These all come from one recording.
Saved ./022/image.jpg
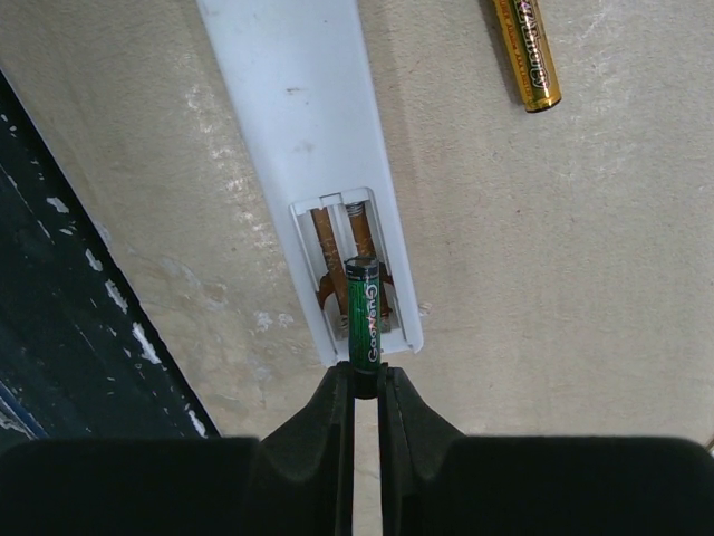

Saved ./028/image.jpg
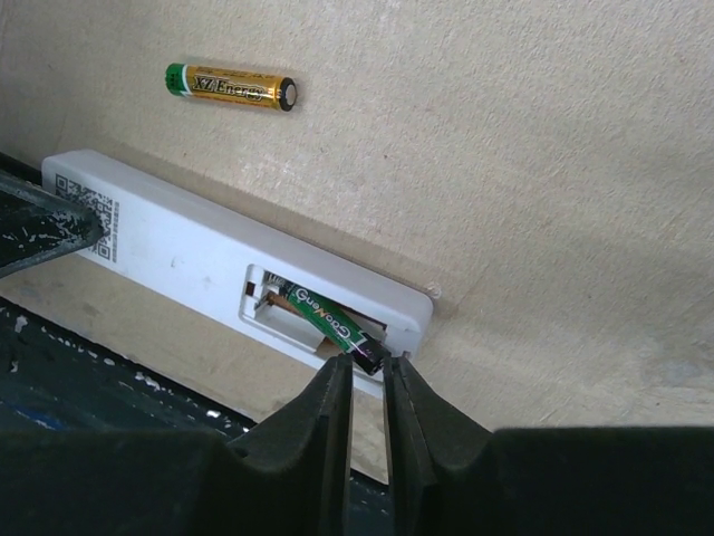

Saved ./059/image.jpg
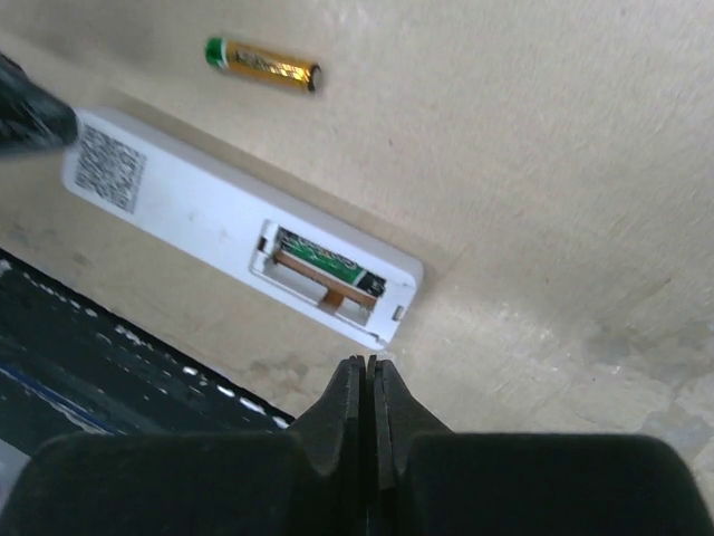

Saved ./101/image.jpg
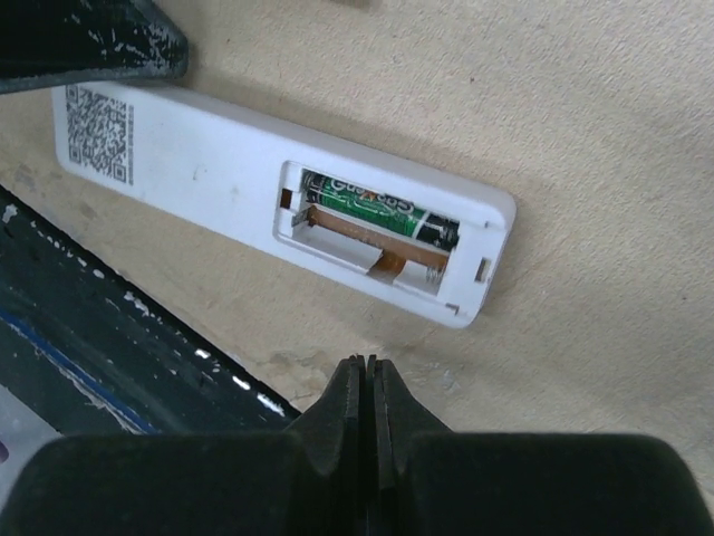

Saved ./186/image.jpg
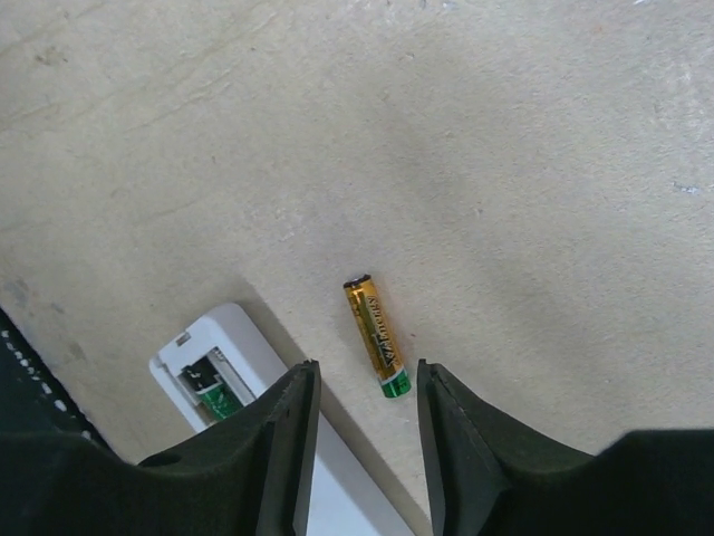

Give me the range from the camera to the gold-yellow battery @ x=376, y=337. Roughly 16.3 centimetres from the viewpoint.
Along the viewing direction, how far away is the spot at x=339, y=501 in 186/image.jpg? The spot at x=339, y=501 in 186/image.jpg sits about 16.4 centimetres away.
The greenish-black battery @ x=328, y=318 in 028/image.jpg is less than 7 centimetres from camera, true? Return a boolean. false
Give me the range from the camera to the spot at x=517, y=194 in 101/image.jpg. Somewhere near 12.9 centimetres.
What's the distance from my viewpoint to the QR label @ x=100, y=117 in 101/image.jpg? Looks like 15.3 centimetres.
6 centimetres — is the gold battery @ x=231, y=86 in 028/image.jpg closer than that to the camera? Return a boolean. false
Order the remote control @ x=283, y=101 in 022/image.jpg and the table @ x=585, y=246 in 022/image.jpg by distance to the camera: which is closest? The remote control is nearer the lens.
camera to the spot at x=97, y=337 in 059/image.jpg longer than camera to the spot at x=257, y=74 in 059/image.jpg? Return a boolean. true
